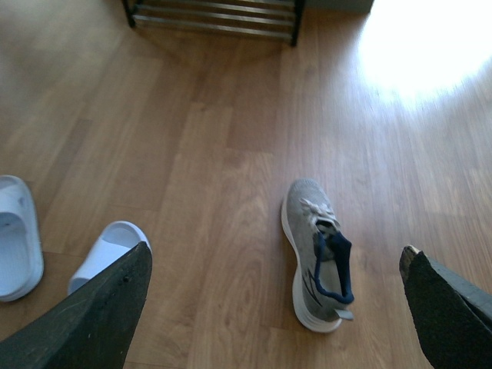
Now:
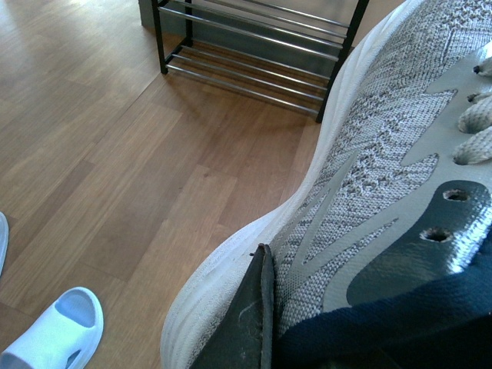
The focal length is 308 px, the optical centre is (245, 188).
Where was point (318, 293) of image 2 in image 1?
moved
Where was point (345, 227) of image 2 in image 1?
moved
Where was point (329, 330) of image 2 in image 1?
on the gripper
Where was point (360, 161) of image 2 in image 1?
moved
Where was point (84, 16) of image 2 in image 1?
out of view
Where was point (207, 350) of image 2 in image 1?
on the gripper
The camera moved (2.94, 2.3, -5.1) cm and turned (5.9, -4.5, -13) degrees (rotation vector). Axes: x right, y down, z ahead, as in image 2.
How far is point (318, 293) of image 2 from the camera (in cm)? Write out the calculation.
Match in image 1: it moved, so can't triangulate
Estimated depth ≈ 6.7 cm
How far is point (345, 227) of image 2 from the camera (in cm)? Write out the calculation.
Match in image 1: it moved, so can't triangulate
Estimated depth ≈ 7.6 cm
